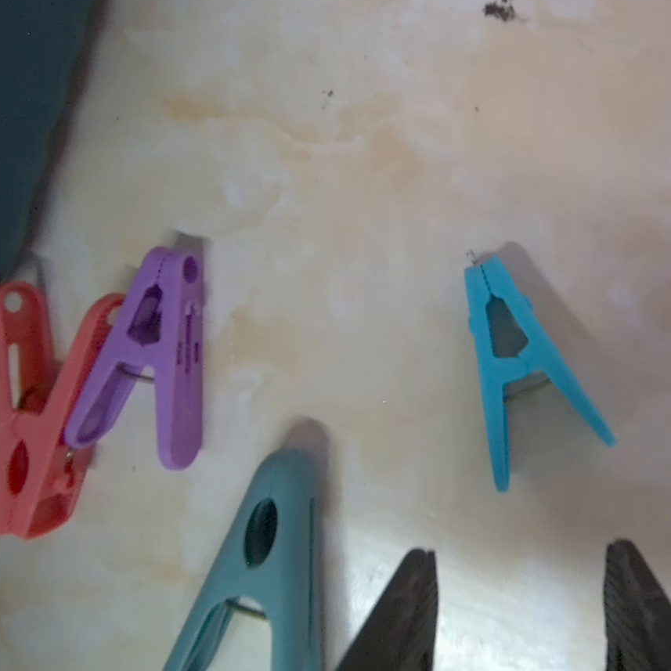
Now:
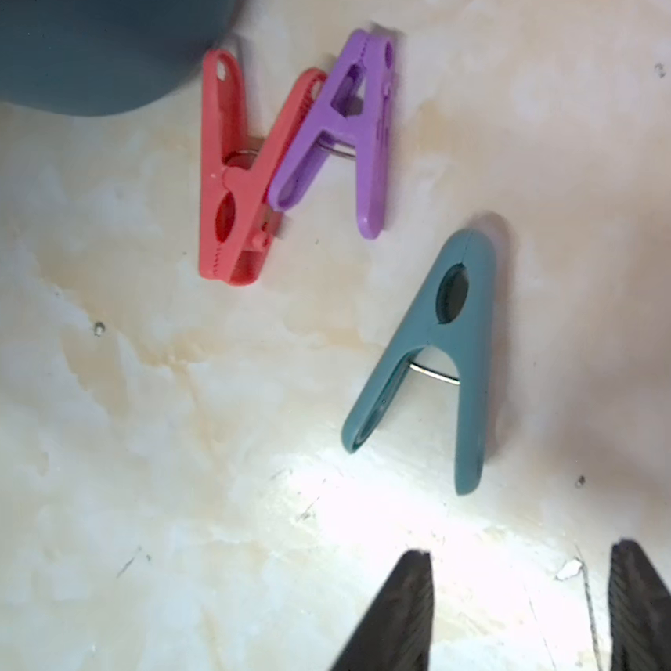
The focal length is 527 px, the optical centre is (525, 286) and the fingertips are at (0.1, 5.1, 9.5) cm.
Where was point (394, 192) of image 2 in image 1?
[210, 409]
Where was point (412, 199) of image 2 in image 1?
[230, 413]
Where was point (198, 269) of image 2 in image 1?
out of view
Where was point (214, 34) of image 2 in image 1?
[5, 265]
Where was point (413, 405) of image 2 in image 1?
[241, 646]
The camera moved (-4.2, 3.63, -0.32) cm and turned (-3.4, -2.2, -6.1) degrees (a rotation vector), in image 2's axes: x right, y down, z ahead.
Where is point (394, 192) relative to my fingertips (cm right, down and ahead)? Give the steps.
In image 1: (210, 409)
Lens distortion: small
With the camera's turn undone = (210, 409) rotated by (3.4, 2.2, 6.1) degrees = (231, 342)
Shift in x = 231 - 394 = -163 px
Pixels from centre = 231 - 525 = -294 px
Depth = (focal length · move right - pixels from centre · move ahead) / shift = (527 · (-4.2) - (-294) · (-0.32)) / (-163) = (-2213.4 - 94.08) / (-163) = -2307.48 / (-163) = 14.2 cm
Right of the camera ≈ -3.5 cm
Down from the camera ≈ -2.3 cm
From the fingertips = (right, down, depth) - fingertips = (-3.5, -2.3, 14.2) - (0.1, 5.1, 9.5) = (-3.6, -7.4, 4.7) cm
Is that point where the fingertips would close? no
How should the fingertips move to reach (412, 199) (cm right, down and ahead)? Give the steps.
In image 1: (230, 413)
Lens distortion: small
With the camera's turn undone = (230, 413) rotated by (3.4, 2.2, 6.1) degrees = (249, 348)
Shift in x = 249 - 412 = -163 px
Pixels from centre = 249 - 525 = -276 px
Depth = (focal length · move right - pixels from centre · move ahead) / shift = (527 · (-4.2) - (-276) · (-0.32)) / (-163) = (-2213.4 - 88.32) / (-163) = -2301.72 / (-163) = 14.1 cm
Right of the camera = (x - centre x) · depth / focal length = (412 - 525) · 14.1 / 527 = -3.0 cm
Down from the camera = (y - centre y) · depth / focal length = (199 - 286) · 14.1 / 527 = -2.3 cm
From the fingertips = (right, down, depth) - fingertips = (-3.0, -2.3, 14.1) - (0.1, 5.1, 9.5) = (-3.1, -7.4, 4.6) cm
Is that point where the fingertips would close? no
